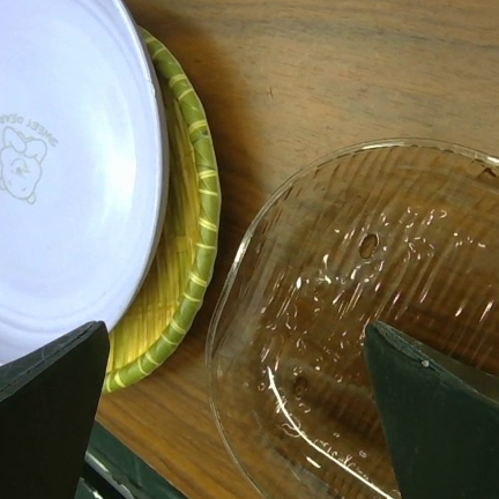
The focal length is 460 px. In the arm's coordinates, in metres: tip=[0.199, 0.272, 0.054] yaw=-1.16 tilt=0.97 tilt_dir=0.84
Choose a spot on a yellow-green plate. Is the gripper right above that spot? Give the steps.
Yellow-green plate: at (188, 240)
Where the gripper would land: (283, 318)
Offset right in the picture ≈ -0.033 m
Offset up in the picture ≈ 0.032 m
Picture right, in the arm's axes = (cos(yaw), sin(yaw)) = (cos(-1.16), sin(-1.16)) = (0.399, -0.917)
Picture up, in the arm's axes = (-sin(yaw), cos(yaw)) = (0.917, 0.399)
Move = offset right * picture right + offset up * picture up = -0.033 * (0.399, -0.917) + 0.032 * (0.917, 0.399) = (0.016, 0.043) m
New position = tip + move = (0.199, 0.272) + (0.016, 0.043) = (0.215, 0.315) m
Length of the move = sqrt(0.016^2 + 0.043^2) = 0.046 m
Lined up (within 0.02 m)? 0.046 >= 0.02, so no
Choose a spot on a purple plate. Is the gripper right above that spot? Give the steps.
Purple plate: at (10, 154)
Where the gripper would land: (283, 318)
Offset right in the picture ≈ -0.136 m
Offset up in the picture ≈ 0.078 m
Picture right, in the arm's axes = (cos(yaw), sin(yaw)) = (cos(-1.16), sin(-1.16)) = (0.399, -0.917)
Picture up, in the arm's axes = (-sin(yaw), cos(yaw)) = (0.917, 0.399)
Move = offset right * picture right + offset up * picture up = -0.136 * (0.399, -0.917) + 0.078 * (0.917, 0.399) = (0.017, 0.156) m
New position = tip + move = (0.199, 0.272) + (0.017, 0.156) = (0.216, 0.428) m
Length of the move = sqrt(0.017^2 + 0.156^2) = 0.157 m
Lined up (within 0.02 m)? 0.157 >= 0.02, so no
